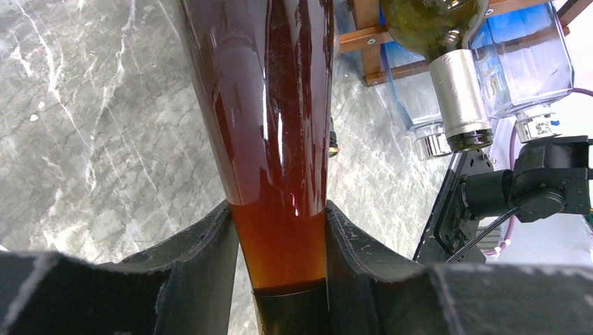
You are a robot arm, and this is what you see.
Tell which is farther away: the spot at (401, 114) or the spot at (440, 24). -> spot at (401, 114)
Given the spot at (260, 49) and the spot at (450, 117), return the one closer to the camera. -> spot at (260, 49)
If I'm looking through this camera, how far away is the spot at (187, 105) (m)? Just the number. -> 0.264
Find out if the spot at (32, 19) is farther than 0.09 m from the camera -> yes
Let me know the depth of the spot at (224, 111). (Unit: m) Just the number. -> 0.110
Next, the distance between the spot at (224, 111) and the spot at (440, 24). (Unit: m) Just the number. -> 0.180
